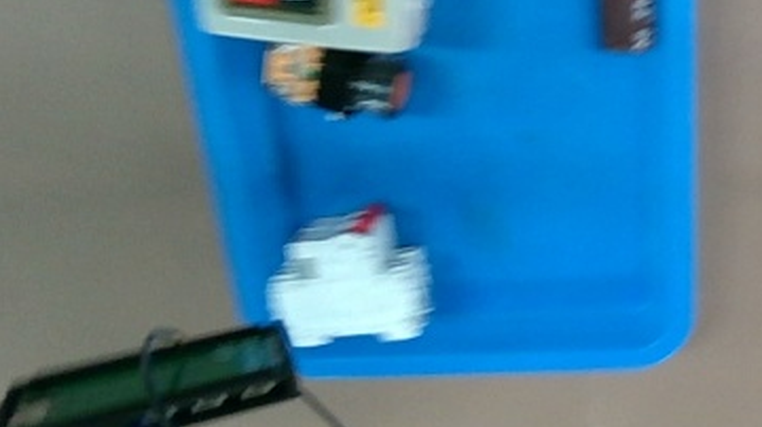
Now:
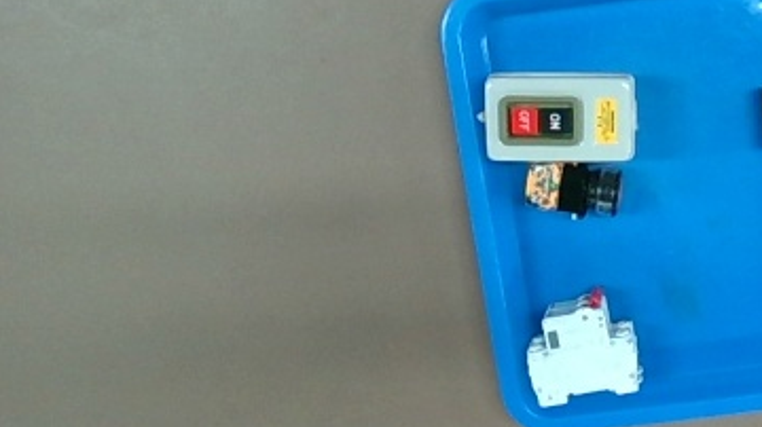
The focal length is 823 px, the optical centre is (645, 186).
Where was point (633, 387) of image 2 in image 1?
[410, 333]
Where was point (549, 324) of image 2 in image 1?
[301, 250]
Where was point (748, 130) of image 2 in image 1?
[580, 21]
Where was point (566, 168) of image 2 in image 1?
[324, 51]
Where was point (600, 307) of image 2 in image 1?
[371, 232]
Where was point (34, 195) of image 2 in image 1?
out of view
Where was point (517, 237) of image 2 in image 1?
[265, 127]
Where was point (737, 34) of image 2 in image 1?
out of view
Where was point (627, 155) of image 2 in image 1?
[400, 44]
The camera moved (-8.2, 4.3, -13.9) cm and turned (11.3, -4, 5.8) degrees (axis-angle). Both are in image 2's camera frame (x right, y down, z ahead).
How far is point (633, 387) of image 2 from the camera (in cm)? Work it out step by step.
Match in image 1: (410, 333)
Lens distortion: small
Without the rotation = (410, 333) rotated by (-11.3, 4, -5.8) degrees = (484, 526)
Parallax in x = 484 − 633 = -149 px
Pixels from centre = 484 − 645 = -161 px
Depth = (focal length × move right − pixels from centre × move ahead) / parallax = (823 × (-8.2) − (-161) × (-13.9)) / (-149) = (-6748.6 − 2237.9) / (-149) = -8986.5 / (-149) = 60.3 cm
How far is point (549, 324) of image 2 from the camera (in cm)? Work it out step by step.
Match in image 1: (301, 250)
Lens distortion: small
Without the rotation = (301, 250) rotated by (-11.3, 4, -5.8) degrees = (371, 447)
Parallax in x = 371 − 549 = -178 px
Pixels from centre = 371 − 645 = -274 px
Depth = (focal length × move right − pixels from centre × move ahead) / parallax = (823 × (-8.2) − (-274) × (-13.9)) / (-178) = (-6748.6 − 3808.6) / (-178) = -10557.2 / (-178) = 59.3 cm
